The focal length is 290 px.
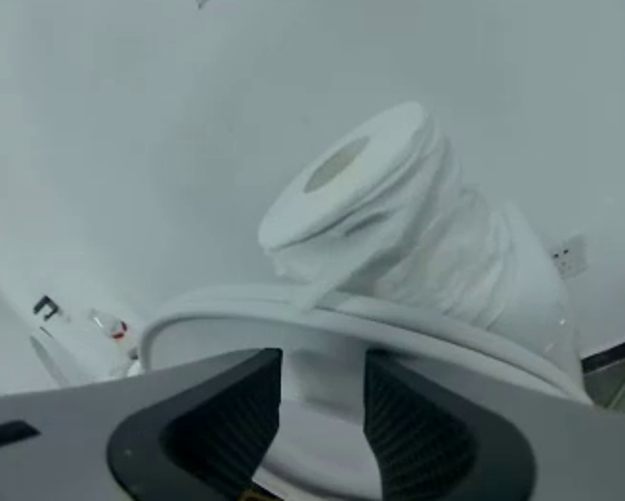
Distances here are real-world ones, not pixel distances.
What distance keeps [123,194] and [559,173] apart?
29.12 inches

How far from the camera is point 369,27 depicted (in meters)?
0.25

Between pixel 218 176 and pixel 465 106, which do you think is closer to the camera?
pixel 465 106

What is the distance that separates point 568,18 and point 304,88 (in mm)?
313

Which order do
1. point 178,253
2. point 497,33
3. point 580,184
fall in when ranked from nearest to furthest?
1. point 497,33
2. point 580,184
3. point 178,253

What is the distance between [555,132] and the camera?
0.26 metres

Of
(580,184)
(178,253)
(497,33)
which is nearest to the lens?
(497,33)

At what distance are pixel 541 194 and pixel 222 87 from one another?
0.45 meters

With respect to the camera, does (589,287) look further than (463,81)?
Yes

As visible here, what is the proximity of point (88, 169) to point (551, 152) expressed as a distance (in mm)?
806

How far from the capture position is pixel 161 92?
0.36m

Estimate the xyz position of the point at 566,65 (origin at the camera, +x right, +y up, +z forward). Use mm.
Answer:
(278, 193, 208)

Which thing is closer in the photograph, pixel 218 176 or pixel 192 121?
pixel 192 121

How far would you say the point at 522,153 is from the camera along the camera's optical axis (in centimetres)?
28.7

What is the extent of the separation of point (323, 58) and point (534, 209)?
0.34 m

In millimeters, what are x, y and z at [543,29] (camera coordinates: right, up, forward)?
(242, 223, 194)

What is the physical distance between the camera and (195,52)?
0.31 meters

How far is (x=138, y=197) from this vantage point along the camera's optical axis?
52.0cm

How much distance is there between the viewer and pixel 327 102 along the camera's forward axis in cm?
31.7

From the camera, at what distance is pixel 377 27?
0.25 metres

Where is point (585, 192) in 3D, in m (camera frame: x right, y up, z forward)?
(0.362, 0.066, 0.286)

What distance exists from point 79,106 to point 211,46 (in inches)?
12.89

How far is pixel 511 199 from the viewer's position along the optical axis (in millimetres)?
327
